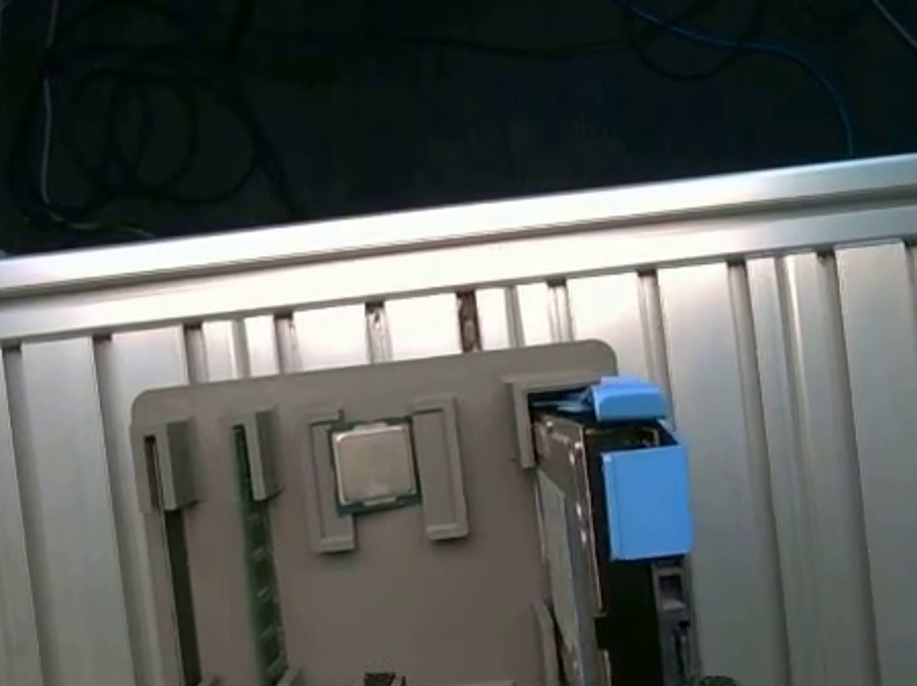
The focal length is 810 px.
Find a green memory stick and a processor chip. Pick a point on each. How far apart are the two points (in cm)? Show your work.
Green memory stick: at (259, 585), depth ≈ 32.1 cm
Processor chip: at (375, 465), depth ≈ 33.3 cm
Gap across the image ≈ 6.5 cm
Depth gap = 33.3 − 32.1 = 1.2 cm
Total distance = √(gap across the image² + depth gap²) = √(6.5² + 1.2²) = 6.6 cm
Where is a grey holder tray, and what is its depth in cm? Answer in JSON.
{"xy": [477, 597], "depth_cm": 34.2}
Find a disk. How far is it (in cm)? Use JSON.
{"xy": [632, 597], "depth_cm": 19.6}
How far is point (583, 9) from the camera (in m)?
1.169
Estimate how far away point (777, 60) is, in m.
1.176
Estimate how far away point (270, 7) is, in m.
1.161
